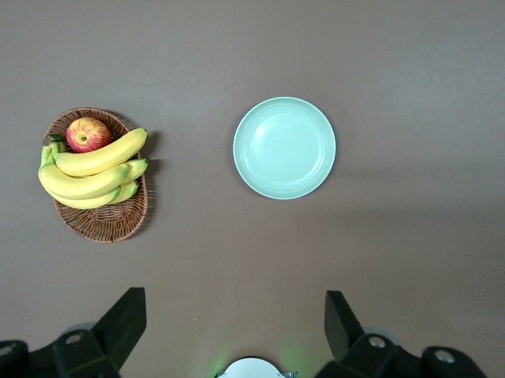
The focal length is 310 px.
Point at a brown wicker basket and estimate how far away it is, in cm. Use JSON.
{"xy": [109, 224], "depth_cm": 66.3}
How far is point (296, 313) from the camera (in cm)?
69.1
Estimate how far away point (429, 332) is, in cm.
67.9
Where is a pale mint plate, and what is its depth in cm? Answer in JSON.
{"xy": [285, 145], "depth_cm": 61.2}
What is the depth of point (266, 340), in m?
0.711
